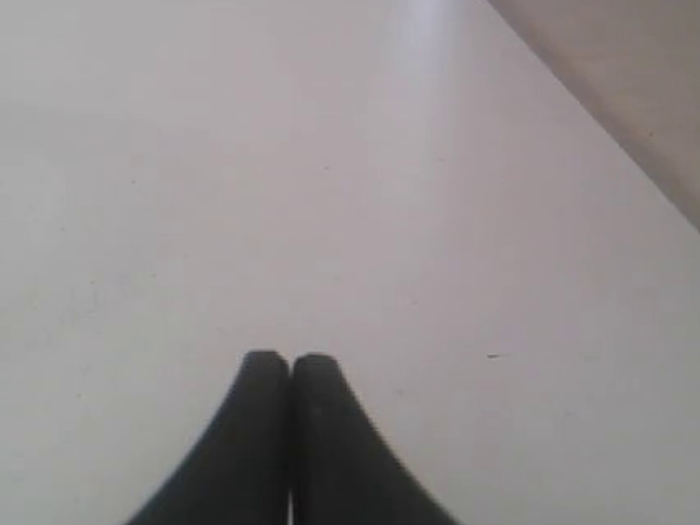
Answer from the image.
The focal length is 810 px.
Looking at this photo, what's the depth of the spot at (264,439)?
8.9 cm.
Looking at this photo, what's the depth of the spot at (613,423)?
32.4 cm.
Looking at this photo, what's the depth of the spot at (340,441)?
8.8 cm.
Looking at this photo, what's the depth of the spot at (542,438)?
31.7 cm.
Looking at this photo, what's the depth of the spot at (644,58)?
56.4 cm.
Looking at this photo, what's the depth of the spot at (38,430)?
30.9 cm.
